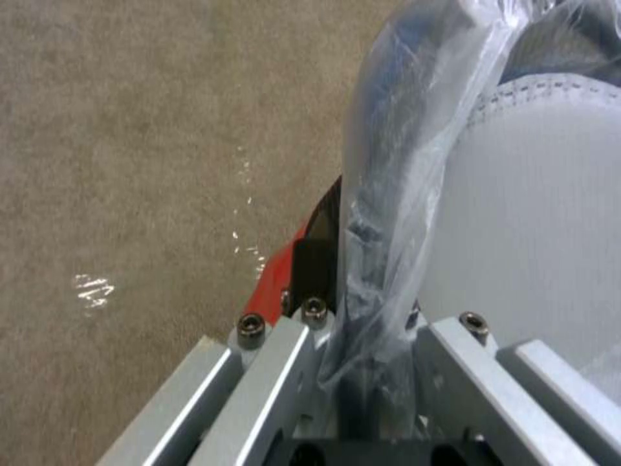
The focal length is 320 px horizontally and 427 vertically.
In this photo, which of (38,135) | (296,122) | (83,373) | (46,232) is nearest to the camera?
(83,373)

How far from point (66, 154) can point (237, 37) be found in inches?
13.53

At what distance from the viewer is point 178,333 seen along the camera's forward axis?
1.264 feet

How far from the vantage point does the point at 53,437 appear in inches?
12.45

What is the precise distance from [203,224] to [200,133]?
5.14 inches

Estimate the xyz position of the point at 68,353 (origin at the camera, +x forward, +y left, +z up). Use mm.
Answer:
(348, 265, -102)

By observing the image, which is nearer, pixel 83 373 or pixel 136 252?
pixel 83 373

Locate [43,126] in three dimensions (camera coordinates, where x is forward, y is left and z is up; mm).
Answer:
(449, 379, 112)

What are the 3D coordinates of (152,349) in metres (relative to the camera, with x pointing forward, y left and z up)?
(0.371, 0.183, -0.105)

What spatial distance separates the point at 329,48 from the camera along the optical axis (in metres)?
0.69

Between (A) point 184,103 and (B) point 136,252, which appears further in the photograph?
(A) point 184,103

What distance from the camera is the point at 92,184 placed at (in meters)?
0.43

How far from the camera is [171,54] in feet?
1.85

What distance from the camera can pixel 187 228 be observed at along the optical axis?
44.3 cm

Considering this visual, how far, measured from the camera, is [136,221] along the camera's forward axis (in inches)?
16.84

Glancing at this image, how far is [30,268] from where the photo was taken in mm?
372

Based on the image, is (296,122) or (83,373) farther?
(296,122)

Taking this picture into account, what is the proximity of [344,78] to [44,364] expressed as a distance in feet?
1.95

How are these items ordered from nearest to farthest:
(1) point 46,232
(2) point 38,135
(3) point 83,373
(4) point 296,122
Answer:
(3) point 83,373 → (1) point 46,232 → (2) point 38,135 → (4) point 296,122

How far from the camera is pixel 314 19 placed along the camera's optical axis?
2.350 ft

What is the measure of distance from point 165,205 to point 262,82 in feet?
0.86

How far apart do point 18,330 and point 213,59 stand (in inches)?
16.81

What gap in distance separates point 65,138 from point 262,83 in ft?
1.04
